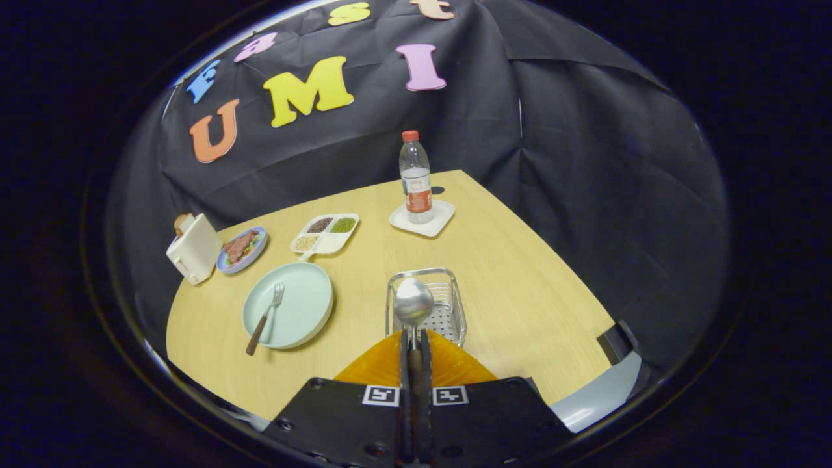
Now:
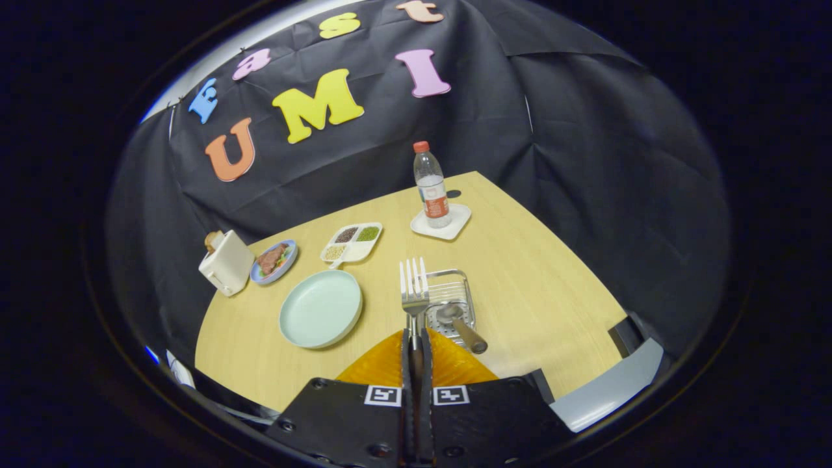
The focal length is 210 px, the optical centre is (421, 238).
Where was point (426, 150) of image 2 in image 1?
[415, 140]
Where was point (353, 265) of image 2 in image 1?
[325, 258]
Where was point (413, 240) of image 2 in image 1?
[391, 234]
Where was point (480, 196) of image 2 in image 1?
[464, 195]
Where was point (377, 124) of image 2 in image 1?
[365, 114]
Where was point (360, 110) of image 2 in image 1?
[349, 99]
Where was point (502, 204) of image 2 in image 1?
[486, 204]
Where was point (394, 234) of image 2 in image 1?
[371, 228]
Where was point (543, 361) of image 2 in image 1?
[532, 367]
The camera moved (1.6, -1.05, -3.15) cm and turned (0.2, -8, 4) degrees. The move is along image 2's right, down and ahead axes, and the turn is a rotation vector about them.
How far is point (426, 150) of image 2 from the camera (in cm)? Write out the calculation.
Same point in image 1: (415, 140)
Lens distortion: too large to triangulate
Depth ~ 39.9 cm
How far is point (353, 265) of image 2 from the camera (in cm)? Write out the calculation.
Same point in image 1: (325, 258)
Lens distortion: too large to triangulate
Depth ~ 48.1 cm
